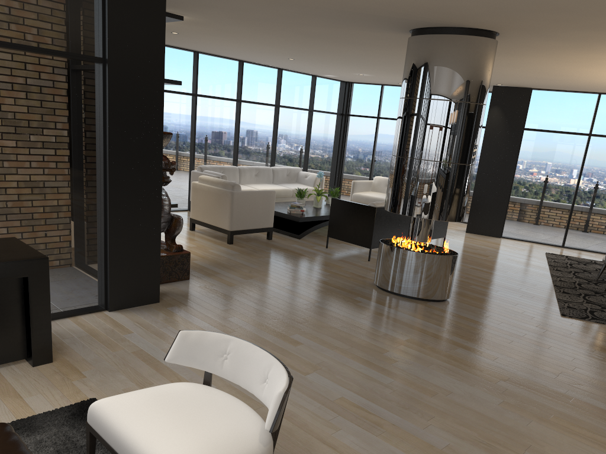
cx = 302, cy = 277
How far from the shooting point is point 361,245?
23.8ft

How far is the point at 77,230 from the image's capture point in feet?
13.9

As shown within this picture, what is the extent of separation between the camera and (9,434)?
2.02 meters

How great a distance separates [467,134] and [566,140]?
526 cm

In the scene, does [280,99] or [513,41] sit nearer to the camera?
[513,41]

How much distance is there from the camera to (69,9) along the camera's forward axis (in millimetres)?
3761

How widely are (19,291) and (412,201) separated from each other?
3.75m

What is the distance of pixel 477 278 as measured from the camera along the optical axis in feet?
22.5

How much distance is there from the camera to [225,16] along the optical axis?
18.4ft

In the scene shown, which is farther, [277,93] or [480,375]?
[277,93]

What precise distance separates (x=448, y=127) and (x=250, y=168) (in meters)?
5.45

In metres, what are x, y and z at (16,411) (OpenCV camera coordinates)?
(-1.62, 0.76, 2.95)

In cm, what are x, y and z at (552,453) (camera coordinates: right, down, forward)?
(147, 104, 308)

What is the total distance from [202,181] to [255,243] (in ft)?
4.03

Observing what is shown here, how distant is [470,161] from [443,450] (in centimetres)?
328

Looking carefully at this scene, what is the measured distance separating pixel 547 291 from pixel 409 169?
8.68 feet

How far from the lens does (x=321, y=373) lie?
378 centimetres

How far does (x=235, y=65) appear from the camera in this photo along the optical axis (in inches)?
376

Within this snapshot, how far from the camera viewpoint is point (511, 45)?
18.4 feet

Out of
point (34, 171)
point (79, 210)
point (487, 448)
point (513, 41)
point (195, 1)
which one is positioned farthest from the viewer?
point (513, 41)

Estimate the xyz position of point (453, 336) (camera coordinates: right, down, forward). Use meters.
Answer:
(1.36, 0.54, 4.75)

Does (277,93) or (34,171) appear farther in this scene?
(277,93)

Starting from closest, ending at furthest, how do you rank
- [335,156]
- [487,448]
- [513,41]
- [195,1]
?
[487,448] → [195,1] → [513,41] → [335,156]
